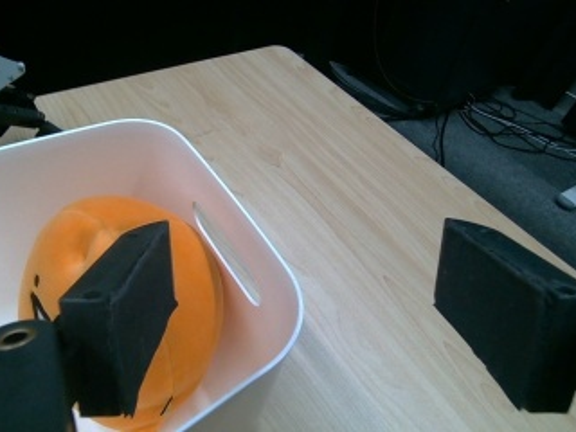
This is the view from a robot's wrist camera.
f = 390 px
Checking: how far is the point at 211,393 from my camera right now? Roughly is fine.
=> Roughly 270 mm
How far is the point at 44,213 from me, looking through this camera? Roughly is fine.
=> Roughly 244 mm
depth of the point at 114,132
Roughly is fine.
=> Roughly 235 mm
